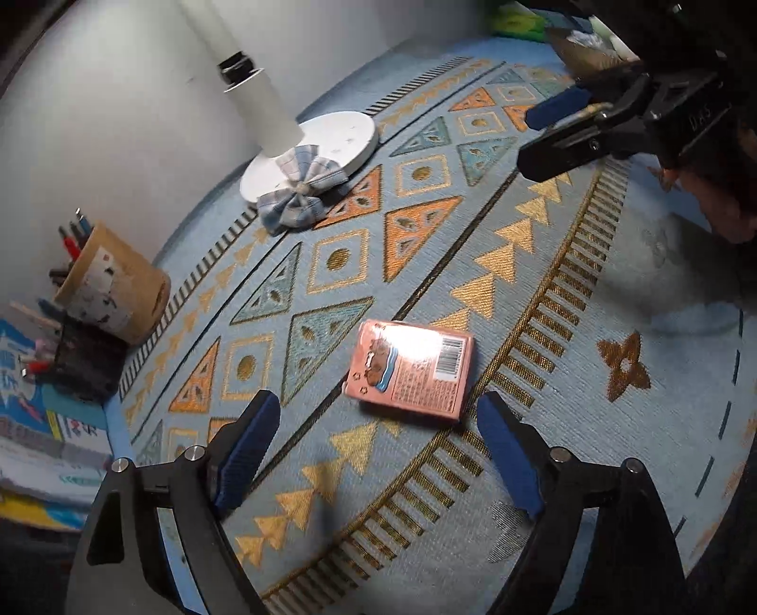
[request] With the gripper opened to 2.4 cm, will the small pink carton fit between the fingers?
[reply] Nope
[request] Who's farther from the camera here, the patterned blue cloth or the small pink carton?
[reply] The patterned blue cloth
